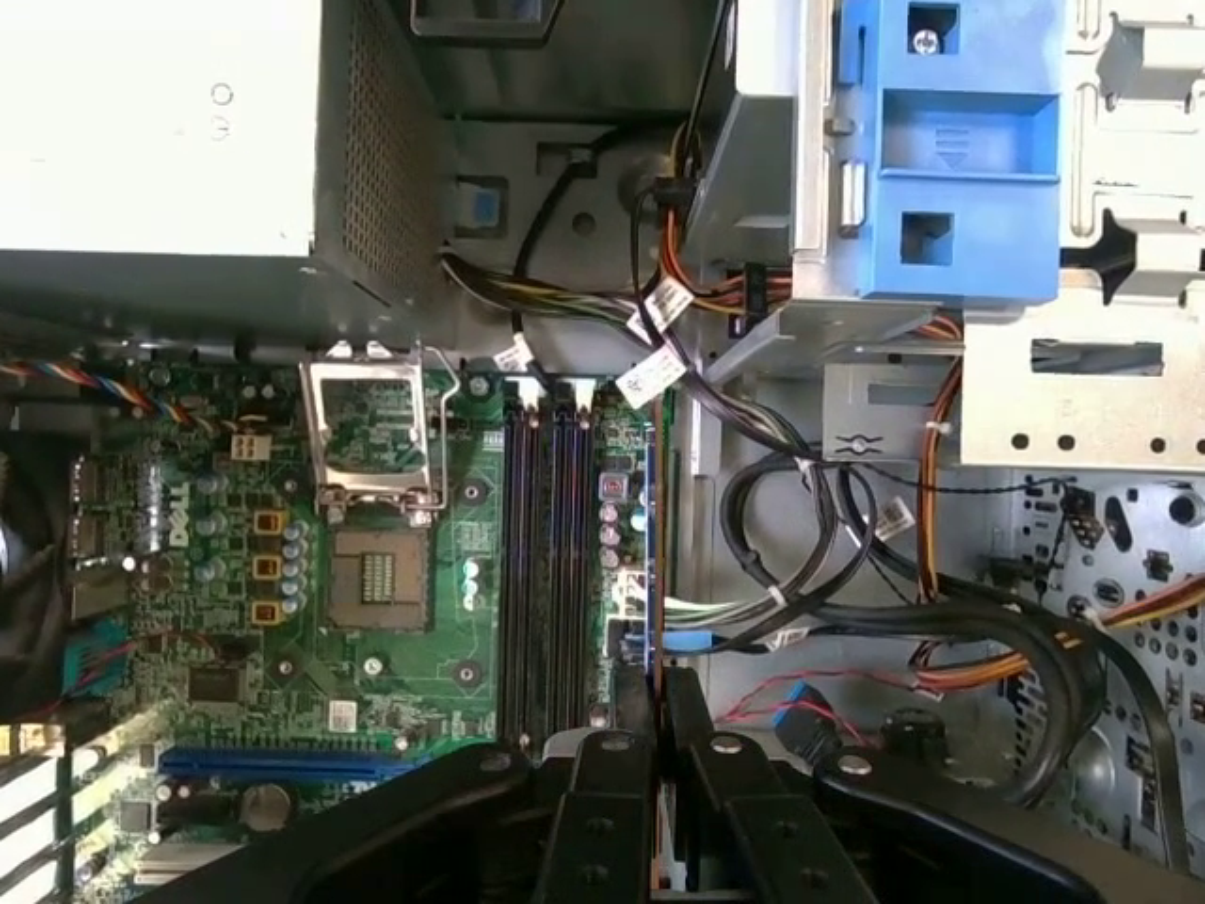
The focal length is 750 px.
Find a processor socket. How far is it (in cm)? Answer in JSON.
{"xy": [388, 567], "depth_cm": 30.7}
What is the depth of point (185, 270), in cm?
18.0
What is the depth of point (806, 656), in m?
0.320
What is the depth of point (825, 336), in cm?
20.5
